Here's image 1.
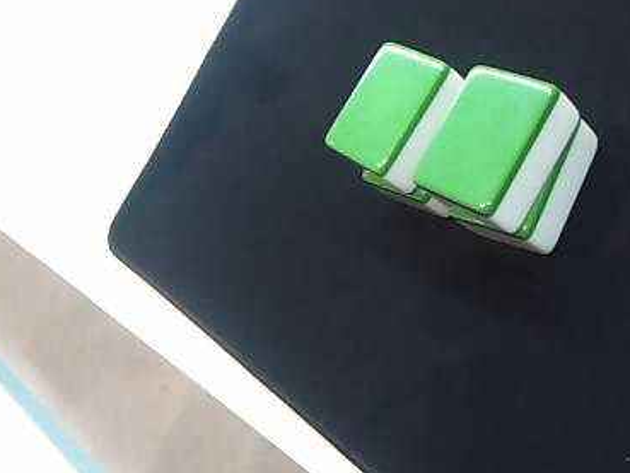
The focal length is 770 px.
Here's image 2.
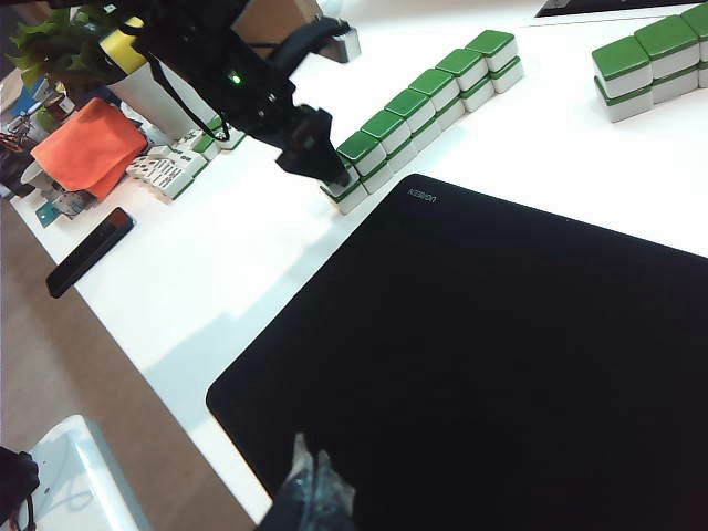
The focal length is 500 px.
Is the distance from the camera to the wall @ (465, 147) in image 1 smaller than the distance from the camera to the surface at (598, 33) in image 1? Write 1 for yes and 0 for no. 1
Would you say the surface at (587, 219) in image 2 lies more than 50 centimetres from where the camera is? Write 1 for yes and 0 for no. 0
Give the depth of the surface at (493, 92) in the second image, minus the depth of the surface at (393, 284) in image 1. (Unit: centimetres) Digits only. 22.2
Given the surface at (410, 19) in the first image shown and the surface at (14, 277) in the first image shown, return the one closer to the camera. surface at (410, 19) in the first image shown
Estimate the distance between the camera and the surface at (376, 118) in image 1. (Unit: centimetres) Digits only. 26.7
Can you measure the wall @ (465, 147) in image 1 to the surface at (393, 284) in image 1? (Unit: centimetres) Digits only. 7.5
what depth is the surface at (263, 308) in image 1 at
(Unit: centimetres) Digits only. 33.3
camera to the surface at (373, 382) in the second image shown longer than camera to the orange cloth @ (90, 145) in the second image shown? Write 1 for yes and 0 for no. 0
